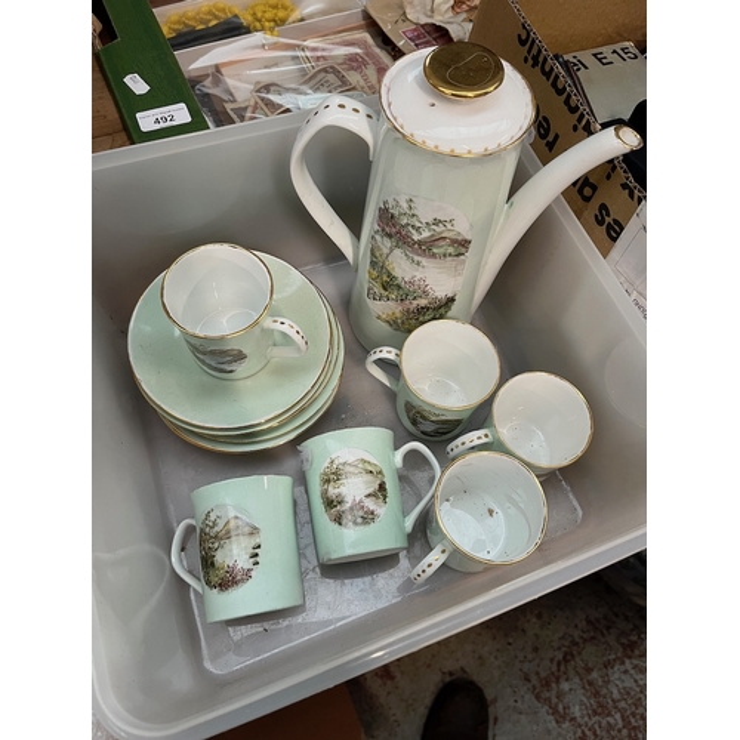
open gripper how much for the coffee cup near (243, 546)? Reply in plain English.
The span of the coffee cup near (243, 546) from edge to edge is 0.07 m.
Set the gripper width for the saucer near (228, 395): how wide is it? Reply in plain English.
Edge to edge, the saucer near (228, 395) spans 0.11 m.
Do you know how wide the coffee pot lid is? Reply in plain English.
The span of the coffee pot lid from edge to edge is 0.07 m.
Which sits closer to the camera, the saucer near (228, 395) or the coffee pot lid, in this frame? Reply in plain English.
From the camera's viewpoint, the closer of the saucer near (228, 395) and the coffee pot lid is the coffee pot lid.
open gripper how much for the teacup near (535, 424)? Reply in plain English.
To grasp the teacup near (535, 424), the gripper must open about 0.06 m.
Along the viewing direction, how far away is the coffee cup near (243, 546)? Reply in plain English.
The z-distance from the camera to the coffee cup near (243, 546) is 0.47 m.
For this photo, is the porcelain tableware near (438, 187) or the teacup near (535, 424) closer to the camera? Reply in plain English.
Between the teacup near (535, 424) and the porcelain tableware near (438, 187), the nearer to the camera turns out to be the porcelain tableware.
